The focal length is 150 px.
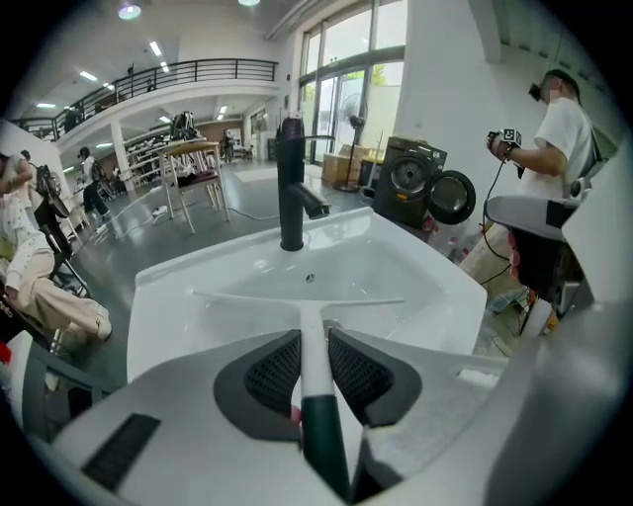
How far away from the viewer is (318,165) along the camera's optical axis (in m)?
3.566

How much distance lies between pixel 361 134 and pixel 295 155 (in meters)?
3.249

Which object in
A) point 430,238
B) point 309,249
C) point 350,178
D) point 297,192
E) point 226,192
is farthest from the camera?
point 350,178

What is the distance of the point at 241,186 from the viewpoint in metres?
2.028

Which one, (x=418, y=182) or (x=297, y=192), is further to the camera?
(x=418, y=182)

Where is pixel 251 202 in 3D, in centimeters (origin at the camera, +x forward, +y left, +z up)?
(158.2, 74.2, 61.5)

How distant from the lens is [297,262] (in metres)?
0.286

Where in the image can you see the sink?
(198,287)

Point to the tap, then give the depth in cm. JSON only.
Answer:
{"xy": [291, 187], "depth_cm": 19.6}

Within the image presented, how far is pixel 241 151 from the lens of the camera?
465.5cm

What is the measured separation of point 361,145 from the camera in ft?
8.187

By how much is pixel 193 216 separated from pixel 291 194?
65.25 inches

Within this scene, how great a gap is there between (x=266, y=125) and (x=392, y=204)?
4.818 metres

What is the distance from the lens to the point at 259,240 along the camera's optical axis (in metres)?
0.281

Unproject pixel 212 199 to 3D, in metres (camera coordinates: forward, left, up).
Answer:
(1.375, 1.131, 0.615)

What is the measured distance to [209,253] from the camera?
0.774 feet

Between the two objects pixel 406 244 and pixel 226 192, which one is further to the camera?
pixel 226 192

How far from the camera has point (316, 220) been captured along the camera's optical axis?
347mm

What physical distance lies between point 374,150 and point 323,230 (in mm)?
2689
